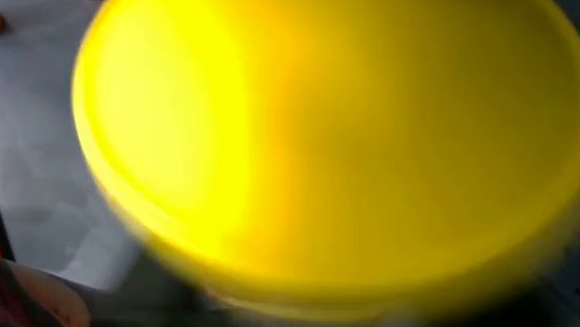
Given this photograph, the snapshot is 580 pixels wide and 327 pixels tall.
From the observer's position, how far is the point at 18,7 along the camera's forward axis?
0.360 m

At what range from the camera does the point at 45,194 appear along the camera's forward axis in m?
0.252

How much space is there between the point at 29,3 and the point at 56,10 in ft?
0.116

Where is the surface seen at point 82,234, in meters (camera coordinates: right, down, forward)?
(-0.149, 0.051, 0.238)

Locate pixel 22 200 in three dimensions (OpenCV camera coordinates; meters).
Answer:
(-0.202, 0.028, 0.248)

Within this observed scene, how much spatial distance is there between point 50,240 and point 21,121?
0.395 feet

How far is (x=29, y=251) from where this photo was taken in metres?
0.229

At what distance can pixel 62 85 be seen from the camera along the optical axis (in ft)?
1.008

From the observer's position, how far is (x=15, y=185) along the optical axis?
9.99 inches

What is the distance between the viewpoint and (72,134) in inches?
11.05

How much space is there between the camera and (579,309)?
0.229 metres

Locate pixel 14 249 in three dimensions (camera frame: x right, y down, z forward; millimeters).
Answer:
(-193, 60, 230)

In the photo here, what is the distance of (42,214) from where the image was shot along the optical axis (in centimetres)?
24.4

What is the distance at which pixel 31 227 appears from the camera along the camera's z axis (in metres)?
0.238

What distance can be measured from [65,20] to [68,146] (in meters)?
0.171
